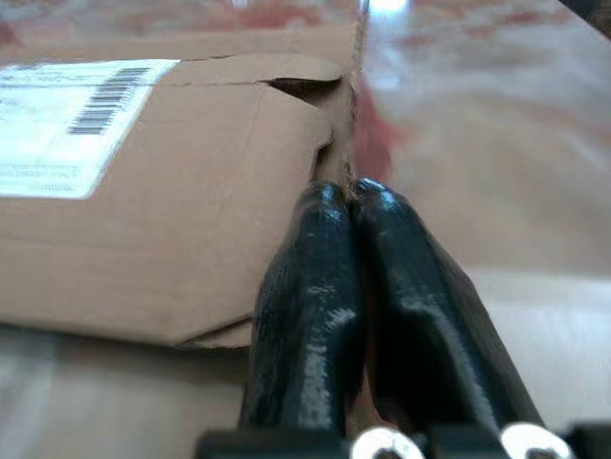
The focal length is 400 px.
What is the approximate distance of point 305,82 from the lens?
0.162 metres

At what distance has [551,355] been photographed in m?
0.101

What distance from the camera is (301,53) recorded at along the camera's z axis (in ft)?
0.604

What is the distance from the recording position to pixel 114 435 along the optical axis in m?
0.089

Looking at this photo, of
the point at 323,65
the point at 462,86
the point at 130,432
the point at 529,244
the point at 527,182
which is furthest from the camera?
the point at 462,86

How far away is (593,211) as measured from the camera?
0.133 m

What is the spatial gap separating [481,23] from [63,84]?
0.275 metres

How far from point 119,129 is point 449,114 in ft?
0.464

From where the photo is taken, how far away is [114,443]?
0.288ft

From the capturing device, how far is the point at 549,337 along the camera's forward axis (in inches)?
4.09

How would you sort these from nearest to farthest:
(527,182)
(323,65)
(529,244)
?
(529,244)
(527,182)
(323,65)

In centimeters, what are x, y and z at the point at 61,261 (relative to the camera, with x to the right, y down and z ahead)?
(-6.6, 0.9, 10.7)

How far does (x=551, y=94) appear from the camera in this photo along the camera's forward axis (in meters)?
0.197

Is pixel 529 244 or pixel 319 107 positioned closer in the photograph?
pixel 529 244

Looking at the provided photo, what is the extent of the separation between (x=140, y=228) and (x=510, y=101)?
0.583 feet

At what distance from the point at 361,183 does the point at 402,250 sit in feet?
0.109

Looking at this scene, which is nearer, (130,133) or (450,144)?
(130,133)

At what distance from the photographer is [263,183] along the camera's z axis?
123mm

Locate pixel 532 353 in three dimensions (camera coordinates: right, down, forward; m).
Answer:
(0.058, 0.031, 0.102)

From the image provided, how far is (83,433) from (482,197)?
13.7 cm

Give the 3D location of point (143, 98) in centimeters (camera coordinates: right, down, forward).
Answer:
(-6.4, -5.1, 15.6)

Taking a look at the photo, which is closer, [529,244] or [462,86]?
[529,244]

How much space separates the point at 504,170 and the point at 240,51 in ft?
0.433
